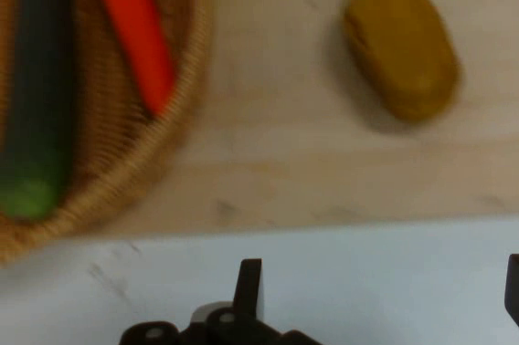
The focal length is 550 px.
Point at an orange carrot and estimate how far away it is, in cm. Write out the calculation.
Location: (142, 46)
Endpoints: (126, 55), (168, 42)
Size in pixels = sqrt((168 - 126)^2 + (55 - 42)^2) = 44 px
Actual size: about 2.9 cm
Distance from the camera = focal length * actual size / size in pixels = 550 * 2.9 / 44 = 36.2 cm
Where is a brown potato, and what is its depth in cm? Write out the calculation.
Location: (401, 52)
Endpoints: (359, 69), (447, 32)
Size in pixels = sqrt((447 - 359)^2 + (69 - 32)^2) = 95 px
Actual size: about 5.5 cm
Distance from the camera = focal length * actual size / size in pixels = 550 * 5.5 / 95 = 31.8 cm
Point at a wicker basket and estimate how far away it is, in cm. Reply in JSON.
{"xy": [127, 164], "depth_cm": 32.2}
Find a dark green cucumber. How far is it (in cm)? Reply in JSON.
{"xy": [37, 111], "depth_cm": 33.0}
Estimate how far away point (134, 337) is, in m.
0.128
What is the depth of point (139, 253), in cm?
35.5
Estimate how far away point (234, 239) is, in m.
0.350
